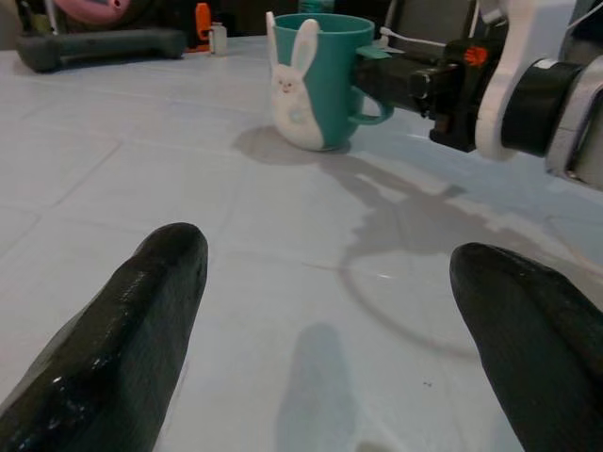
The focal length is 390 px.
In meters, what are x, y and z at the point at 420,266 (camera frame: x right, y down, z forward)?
(0.063, 0.022, 0.211)

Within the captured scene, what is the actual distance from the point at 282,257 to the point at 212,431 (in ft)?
0.314

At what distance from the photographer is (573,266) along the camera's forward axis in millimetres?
224

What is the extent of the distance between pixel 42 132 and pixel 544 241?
383 mm

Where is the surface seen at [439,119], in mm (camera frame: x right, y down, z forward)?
(73, -60, 211)

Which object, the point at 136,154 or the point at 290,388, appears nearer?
the point at 290,388

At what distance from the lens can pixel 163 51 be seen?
20.43 inches

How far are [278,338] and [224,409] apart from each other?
3.7cm

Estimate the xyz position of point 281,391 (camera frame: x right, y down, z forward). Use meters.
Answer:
(-0.010, 0.062, 0.143)

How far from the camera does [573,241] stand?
246mm

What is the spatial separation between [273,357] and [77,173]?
198 millimetres

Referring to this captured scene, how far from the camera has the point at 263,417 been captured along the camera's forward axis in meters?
0.135

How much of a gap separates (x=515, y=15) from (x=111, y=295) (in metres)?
0.198

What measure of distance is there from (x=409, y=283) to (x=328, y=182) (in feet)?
0.353

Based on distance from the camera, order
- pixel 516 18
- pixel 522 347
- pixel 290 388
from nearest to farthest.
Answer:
pixel 522 347 < pixel 290 388 < pixel 516 18

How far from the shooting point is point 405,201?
26.6cm

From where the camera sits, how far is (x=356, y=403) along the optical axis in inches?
5.61

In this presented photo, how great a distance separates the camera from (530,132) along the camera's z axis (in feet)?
0.598

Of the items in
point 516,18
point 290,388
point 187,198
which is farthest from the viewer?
point 187,198

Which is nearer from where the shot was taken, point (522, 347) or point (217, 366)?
point (522, 347)

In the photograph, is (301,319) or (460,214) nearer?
(301,319)

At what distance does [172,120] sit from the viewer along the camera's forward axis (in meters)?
0.348

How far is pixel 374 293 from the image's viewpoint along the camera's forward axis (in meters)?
0.191
